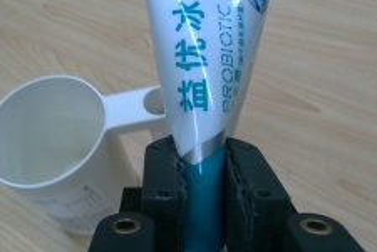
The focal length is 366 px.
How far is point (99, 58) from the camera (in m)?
0.37
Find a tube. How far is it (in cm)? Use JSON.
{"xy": [206, 69], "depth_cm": 9.0}
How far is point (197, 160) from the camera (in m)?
0.09
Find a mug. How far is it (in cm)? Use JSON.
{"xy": [50, 148], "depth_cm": 25.8}
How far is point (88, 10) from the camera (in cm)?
40.7
